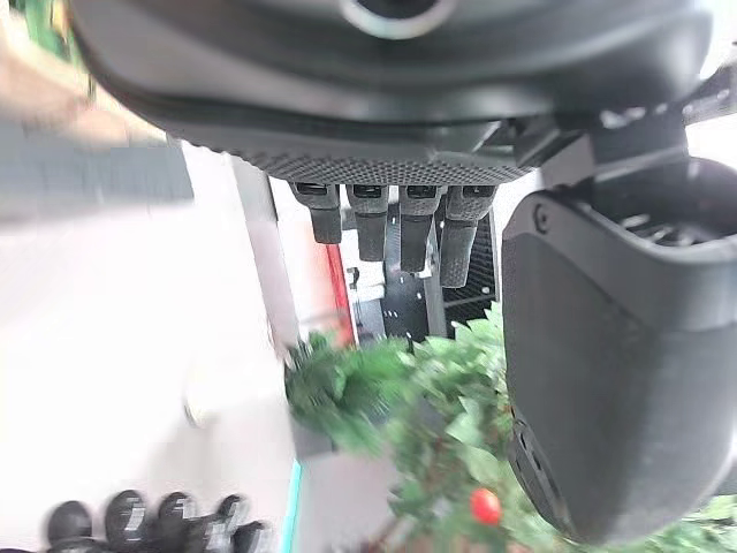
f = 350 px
I want to know how far point [563, 333] is from the camera.
2.8 inches.
Where along the depth axis is point [682, 457], counting from the camera?
2.5 inches.
Checking: how far is point [593, 195] from my camera right now?
2.3 inches.
Say the depth of point [652, 84].
1.9 inches.
Where along the depth axis is point [420, 84], counting from the camera?
1.9 inches.
Distance of point [568, 205] from the lens?
2.4 inches.
If you stretched a string from point [652, 84] straight to point [652, 470], how long would it be?
2.5 inches.
What depth does the camera see point [652, 470] at?
2.5 inches.
